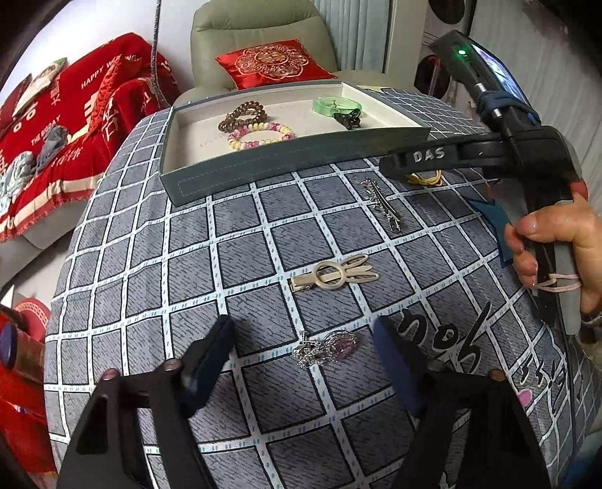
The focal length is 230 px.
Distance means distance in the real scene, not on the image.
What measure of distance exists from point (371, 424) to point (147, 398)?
0.101m

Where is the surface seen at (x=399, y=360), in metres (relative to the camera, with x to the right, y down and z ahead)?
(0.037, 0.039, 0.077)

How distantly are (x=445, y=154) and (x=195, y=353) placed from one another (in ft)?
0.550

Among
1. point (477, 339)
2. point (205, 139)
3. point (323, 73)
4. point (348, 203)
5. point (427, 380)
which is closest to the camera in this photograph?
point (427, 380)

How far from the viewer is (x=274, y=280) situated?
0.139 meters

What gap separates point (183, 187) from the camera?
0.541ft

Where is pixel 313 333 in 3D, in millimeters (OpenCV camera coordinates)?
(5, 41, 121)

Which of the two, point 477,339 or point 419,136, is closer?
point 477,339

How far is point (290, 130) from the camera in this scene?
0.235 meters

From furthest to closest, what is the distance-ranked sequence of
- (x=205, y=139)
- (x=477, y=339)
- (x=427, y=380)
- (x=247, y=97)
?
(x=247, y=97)
(x=205, y=139)
(x=477, y=339)
(x=427, y=380)

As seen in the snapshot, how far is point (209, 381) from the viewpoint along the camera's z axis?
7.5 cm

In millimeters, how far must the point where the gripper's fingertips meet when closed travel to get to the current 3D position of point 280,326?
15

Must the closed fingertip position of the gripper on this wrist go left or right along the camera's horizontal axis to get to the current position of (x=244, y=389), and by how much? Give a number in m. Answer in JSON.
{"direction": "left", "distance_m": 0.030}

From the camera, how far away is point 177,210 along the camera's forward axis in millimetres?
175

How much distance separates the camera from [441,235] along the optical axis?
0.536 ft

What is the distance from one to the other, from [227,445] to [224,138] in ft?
0.951

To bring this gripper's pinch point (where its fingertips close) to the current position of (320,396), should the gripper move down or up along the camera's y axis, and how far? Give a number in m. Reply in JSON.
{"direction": "down", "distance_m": 0.035}

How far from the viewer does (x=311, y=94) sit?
0.325 m

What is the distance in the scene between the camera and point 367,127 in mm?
267

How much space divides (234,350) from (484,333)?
160 millimetres

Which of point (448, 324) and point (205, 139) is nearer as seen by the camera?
point (448, 324)

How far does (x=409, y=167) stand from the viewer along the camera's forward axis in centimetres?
14.3

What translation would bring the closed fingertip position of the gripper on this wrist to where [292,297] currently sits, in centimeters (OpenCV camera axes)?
(-0.6, -1.1, 0.3)

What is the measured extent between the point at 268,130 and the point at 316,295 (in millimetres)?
212

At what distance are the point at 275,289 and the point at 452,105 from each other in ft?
8.797

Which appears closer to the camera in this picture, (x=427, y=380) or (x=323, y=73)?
(x=427, y=380)

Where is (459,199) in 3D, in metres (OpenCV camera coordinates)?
(0.159, -0.060, 0.193)
